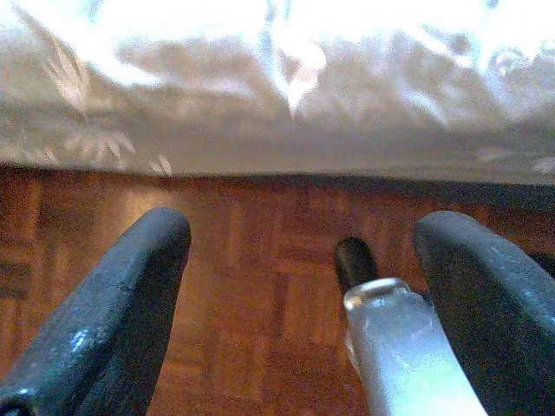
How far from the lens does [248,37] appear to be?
254 mm

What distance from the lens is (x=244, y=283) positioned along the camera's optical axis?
68.7 cm

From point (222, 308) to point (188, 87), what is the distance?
0.513m

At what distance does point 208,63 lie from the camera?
0.864ft

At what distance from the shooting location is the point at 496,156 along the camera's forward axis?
33.5cm

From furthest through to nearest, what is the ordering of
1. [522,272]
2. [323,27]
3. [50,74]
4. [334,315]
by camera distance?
[334,315] → [50,74] → [323,27] → [522,272]

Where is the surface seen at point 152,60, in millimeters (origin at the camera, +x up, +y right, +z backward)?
(112, -96, -265)

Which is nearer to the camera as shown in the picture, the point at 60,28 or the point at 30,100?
the point at 60,28

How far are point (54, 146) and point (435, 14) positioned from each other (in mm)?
399

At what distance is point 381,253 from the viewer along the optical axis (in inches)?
25.95

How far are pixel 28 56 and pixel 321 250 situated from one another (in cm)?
52.7

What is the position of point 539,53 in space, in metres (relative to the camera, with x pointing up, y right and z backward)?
(0.104, 0.177, -0.233)

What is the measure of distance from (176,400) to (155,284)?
756 mm

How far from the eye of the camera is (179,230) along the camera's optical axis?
0.313ft

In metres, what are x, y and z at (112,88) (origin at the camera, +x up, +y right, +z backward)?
(0.096, -0.136, -0.284)

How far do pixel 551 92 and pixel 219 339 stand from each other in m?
0.646

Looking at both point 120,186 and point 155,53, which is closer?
point 155,53

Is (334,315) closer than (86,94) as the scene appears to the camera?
No

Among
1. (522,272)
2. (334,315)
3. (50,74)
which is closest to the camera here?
(522,272)

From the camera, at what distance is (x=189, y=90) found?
27.6cm

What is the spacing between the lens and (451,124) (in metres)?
0.271

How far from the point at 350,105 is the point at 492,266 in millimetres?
220

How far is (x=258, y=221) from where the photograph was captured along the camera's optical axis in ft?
2.244
